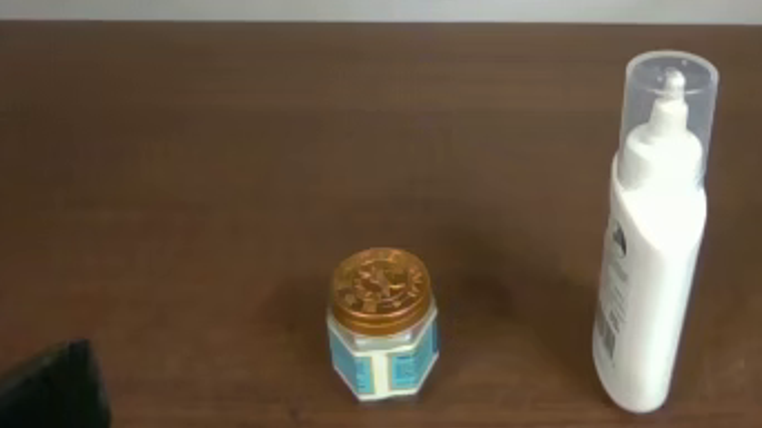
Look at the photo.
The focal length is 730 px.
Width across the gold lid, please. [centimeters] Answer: 3.7
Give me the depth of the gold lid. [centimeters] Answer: 27.3
